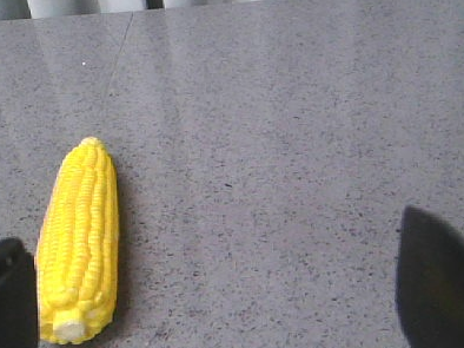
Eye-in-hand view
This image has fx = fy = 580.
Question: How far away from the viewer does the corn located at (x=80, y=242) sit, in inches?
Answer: Depth: 14 inches.

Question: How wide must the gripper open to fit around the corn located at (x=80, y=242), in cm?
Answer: Roughly 5 centimeters.

